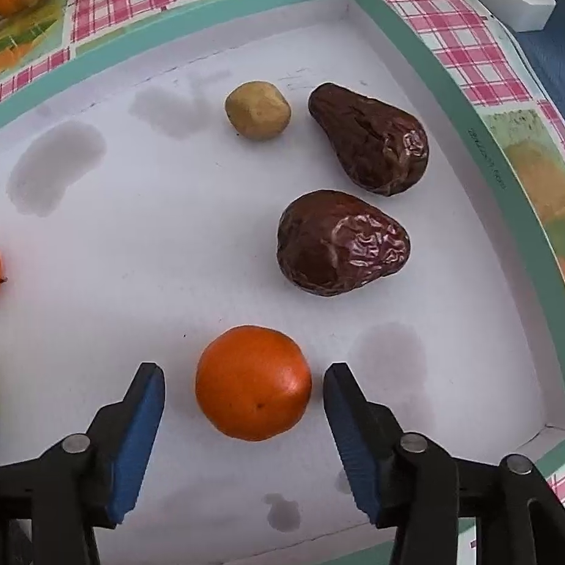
The orange @ (251,375) appears at a camera distance of 4.1 in.
Measured across, the orange @ (251,375) comes to 1.4 in.
The picture puts the small brown fruit @ (258,110) at a depth of 5.2 in.
